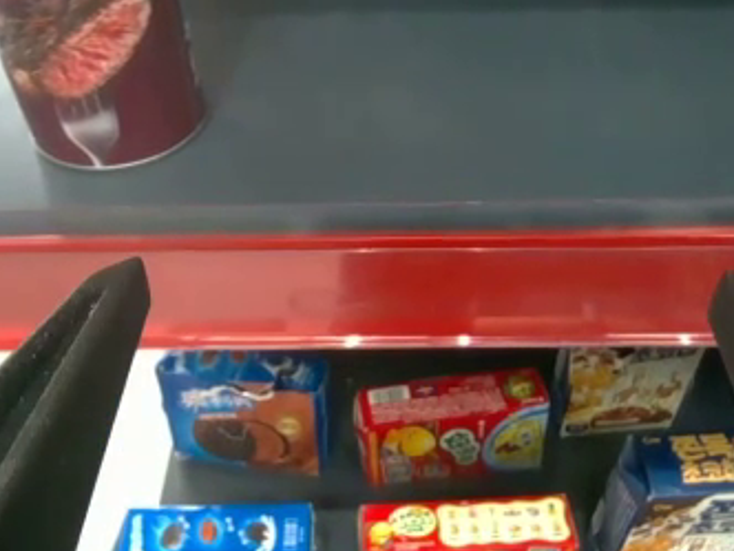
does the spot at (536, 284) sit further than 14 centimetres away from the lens yes
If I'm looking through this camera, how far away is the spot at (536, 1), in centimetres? It's roughly 32.9 centimetres from the lens.
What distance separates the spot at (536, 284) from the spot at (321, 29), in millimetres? Roughly 150 millimetres in a straight line.
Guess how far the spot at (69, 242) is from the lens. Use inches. Approximately 9.2 inches.
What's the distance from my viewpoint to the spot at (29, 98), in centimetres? I'd estimate 24.1 centimetres.
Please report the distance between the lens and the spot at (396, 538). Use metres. I'd say 0.459 metres.
